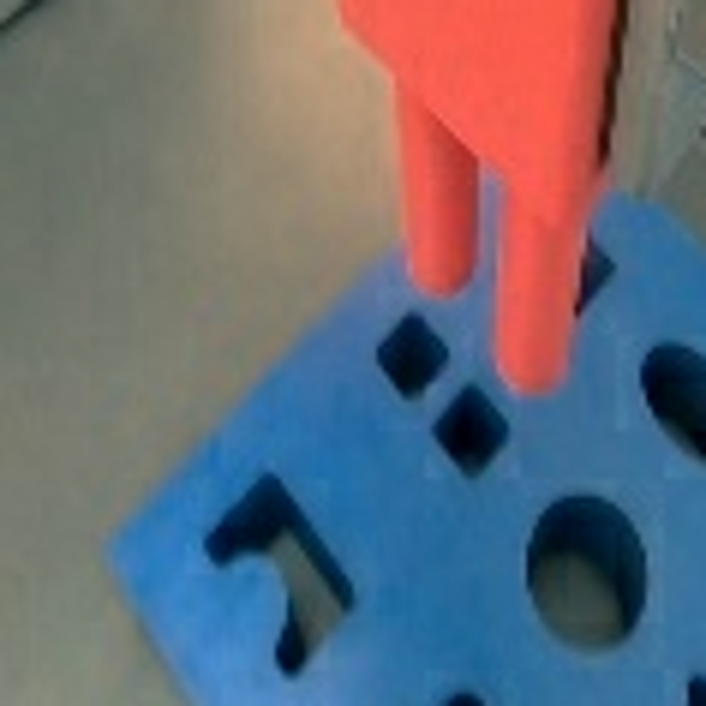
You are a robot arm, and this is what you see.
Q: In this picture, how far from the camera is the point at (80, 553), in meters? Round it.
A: Around 0.40 meters.
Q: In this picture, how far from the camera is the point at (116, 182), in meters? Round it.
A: Around 0.46 meters.
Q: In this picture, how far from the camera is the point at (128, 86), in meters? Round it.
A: Around 0.49 meters.
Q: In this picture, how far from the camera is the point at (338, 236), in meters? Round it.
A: Around 0.44 meters.
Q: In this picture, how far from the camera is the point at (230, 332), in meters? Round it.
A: Around 0.43 meters.
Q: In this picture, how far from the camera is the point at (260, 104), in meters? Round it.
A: Around 0.48 meters.
